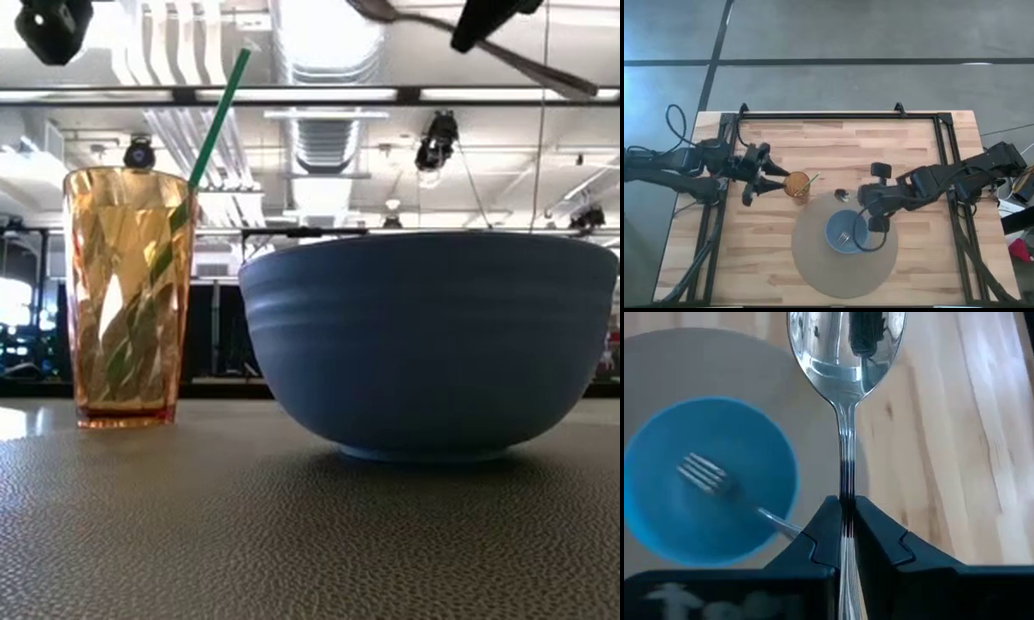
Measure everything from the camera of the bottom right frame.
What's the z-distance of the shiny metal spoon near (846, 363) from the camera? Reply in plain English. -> From the viewpoint of this photo, the shiny metal spoon near (846, 363) is 3.5 inches away.
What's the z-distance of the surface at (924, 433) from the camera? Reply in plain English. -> From the viewpoint of this photo, the surface at (924, 433) is 15.1 inches away.
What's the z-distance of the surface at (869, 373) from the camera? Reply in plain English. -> From the viewpoint of this photo, the surface at (869, 373) is 3.7 inches away.
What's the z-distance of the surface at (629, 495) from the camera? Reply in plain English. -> From the viewpoint of this photo, the surface at (629, 495) is 9.0 inches away.
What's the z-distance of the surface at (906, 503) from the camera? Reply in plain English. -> From the viewpoint of this photo, the surface at (906, 503) is 14.0 inches away.
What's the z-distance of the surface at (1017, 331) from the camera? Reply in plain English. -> From the viewpoint of this photo, the surface at (1017, 331) is 18.3 inches away.
